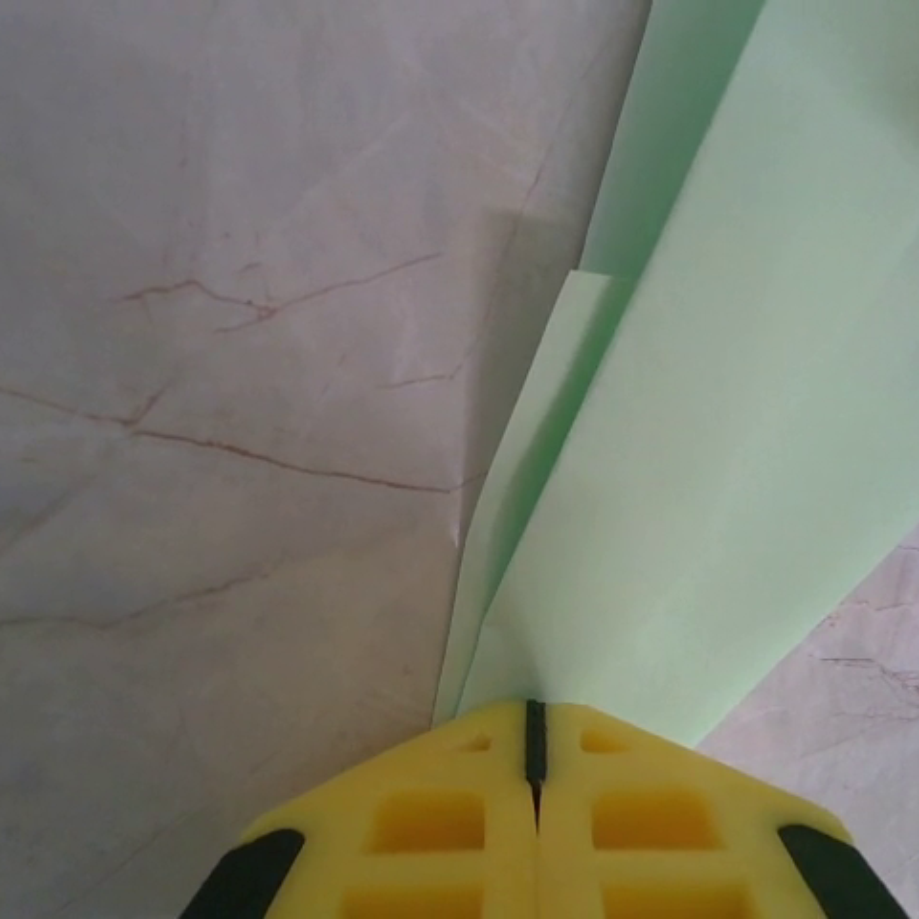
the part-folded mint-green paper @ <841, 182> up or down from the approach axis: up
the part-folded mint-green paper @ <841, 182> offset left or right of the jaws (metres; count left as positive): -0.04
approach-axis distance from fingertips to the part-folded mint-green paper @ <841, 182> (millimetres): 37
